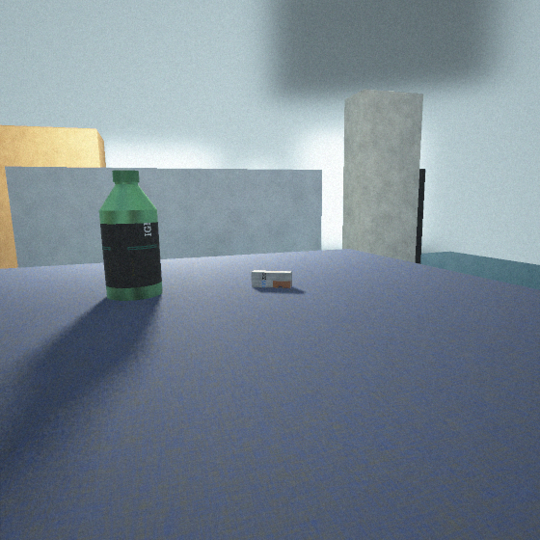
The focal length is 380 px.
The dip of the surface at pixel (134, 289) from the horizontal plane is 89 degrees.
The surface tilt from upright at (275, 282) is 1 degree.
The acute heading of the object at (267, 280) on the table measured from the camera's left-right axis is 13 degrees.
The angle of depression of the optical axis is 10 degrees.
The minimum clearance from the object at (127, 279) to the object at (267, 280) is 0.115 meters.
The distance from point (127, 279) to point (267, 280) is 0.173 meters.
